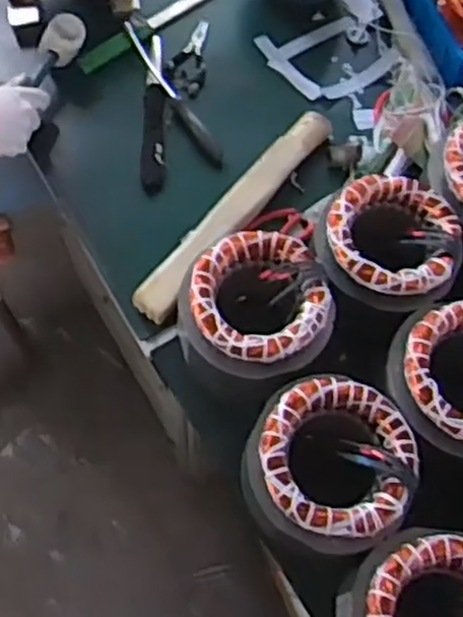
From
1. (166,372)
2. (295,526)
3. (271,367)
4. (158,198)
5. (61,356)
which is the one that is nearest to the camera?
(295,526)

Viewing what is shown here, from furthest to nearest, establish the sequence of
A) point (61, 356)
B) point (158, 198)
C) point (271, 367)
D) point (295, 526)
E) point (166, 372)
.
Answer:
point (61, 356), point (158, 198), point (166, 372), point (271, 367), point (295, 526)

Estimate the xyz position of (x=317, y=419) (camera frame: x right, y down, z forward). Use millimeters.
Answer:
(80, 101, 722)

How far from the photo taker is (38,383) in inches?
64.31

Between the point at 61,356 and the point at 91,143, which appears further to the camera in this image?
the point at 61,356

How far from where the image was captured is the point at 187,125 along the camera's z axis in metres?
0.96

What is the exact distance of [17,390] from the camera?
1.65 metres

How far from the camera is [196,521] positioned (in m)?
1.55

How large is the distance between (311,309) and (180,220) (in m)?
0.25

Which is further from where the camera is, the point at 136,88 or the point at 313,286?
the point at 136,88

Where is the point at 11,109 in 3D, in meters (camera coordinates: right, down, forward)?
(-0.267, -0.242, 0.893)

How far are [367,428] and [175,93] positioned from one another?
0.52 m

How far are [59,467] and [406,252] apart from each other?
3.228 ft

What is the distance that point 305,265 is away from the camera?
74.7 centimetres

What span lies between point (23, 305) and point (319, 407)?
1.17m

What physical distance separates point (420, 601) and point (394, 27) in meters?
0.76

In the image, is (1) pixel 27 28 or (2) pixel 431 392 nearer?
(2) pixel 431 392

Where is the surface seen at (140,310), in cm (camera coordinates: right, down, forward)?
(-10.1, 0.0, 84.5)

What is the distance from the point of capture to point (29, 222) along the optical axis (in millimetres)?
1649

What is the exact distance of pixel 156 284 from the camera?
0.84 metres

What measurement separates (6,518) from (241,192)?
93.2 cm

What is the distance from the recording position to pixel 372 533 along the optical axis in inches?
25.86

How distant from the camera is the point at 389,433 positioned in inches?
27.19
